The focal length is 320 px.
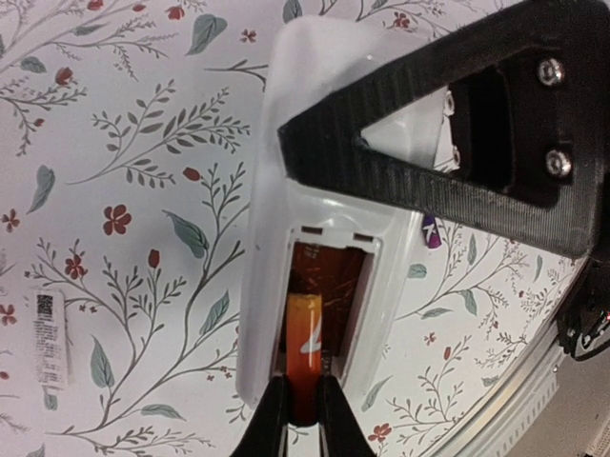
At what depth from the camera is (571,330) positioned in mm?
270

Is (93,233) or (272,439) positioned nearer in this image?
(272,439)

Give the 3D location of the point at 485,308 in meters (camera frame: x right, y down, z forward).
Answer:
(0.153, 0.071, 0.236)

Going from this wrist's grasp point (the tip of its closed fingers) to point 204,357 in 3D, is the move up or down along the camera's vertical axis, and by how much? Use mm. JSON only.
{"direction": "down", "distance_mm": 23}

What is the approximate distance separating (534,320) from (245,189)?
0.995ft

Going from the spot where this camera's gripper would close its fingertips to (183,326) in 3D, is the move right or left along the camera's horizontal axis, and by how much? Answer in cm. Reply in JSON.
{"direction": "left", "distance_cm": 6.5}

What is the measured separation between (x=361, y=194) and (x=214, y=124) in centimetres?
12.6

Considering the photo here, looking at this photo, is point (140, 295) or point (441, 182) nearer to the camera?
point (441, 182)

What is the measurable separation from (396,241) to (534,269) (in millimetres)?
271

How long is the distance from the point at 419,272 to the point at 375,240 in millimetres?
146

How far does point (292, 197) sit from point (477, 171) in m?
0.06

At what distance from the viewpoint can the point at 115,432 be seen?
147 millimetres

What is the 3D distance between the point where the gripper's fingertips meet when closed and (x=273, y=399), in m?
0.02

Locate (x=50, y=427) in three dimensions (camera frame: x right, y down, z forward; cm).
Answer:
(-15.8, 12.7, 13.3)

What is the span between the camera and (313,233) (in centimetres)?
8.2

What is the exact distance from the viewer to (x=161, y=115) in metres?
0.16

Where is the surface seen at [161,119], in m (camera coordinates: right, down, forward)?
(-0.077, -0.057, 0.161)

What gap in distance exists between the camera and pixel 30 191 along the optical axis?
13.6 cm

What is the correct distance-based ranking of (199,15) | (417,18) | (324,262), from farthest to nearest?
(417,18), (199,15), (324,262)

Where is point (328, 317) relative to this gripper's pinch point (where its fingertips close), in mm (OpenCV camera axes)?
(8, -23, 6)

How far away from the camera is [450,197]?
0.07m

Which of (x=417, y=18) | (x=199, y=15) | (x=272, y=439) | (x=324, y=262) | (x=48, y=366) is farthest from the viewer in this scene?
(x=417, y=18)

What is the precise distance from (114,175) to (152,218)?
1.24 inches

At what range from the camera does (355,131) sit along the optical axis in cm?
6.8

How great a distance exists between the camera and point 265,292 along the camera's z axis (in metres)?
0.09

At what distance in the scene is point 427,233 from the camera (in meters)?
0.21

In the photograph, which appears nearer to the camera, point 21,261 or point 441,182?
point 441,182
